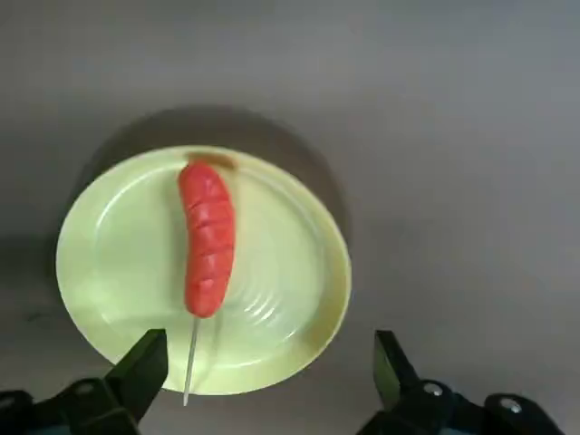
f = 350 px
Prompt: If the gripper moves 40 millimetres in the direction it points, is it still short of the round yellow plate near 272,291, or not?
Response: yes

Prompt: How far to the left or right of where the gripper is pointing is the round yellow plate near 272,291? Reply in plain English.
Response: To line the gripper up with the round yellow plate near 272,291, it needs to move 7 millimetres to the left.

